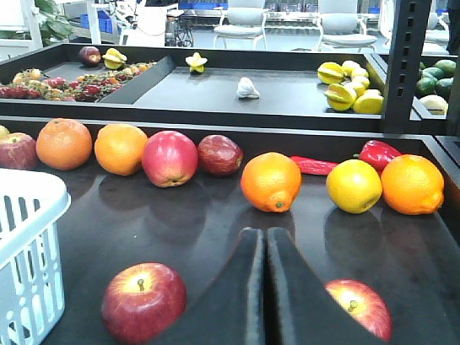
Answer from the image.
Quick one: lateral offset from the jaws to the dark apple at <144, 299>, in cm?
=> left 10.9 centimeters
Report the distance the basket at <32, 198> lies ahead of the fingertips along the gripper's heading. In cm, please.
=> 28.2 centimeters
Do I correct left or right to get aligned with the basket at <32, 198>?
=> left
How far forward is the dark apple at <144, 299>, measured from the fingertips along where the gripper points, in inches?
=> 8.2 inches
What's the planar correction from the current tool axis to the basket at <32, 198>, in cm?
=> left 23.4 centimeters, down 12.3 centimeters
